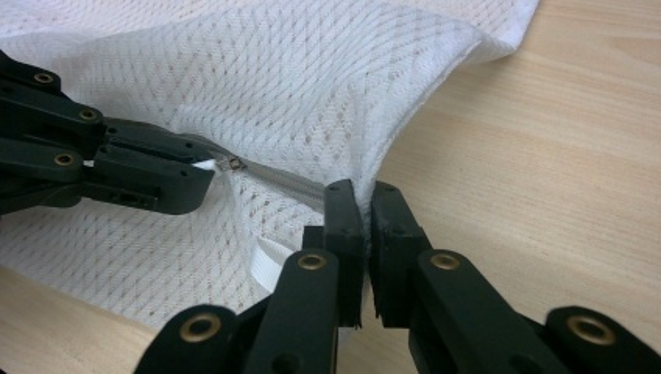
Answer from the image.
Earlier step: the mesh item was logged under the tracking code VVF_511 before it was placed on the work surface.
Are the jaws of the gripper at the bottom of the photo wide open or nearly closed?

They are nearly closed, with the edge of the fabric pinched between them.

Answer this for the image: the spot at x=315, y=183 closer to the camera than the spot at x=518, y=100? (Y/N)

Y

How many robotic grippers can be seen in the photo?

Two

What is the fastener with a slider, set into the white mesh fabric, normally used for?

It is used to open and close an opening in the fabric.

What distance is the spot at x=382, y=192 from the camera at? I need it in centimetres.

10.1 cm

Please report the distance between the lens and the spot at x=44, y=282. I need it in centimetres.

16.4 cm

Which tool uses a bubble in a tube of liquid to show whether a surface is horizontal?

A spirit level

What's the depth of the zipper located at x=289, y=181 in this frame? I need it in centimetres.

14.6 cm

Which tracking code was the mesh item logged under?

VVF_511

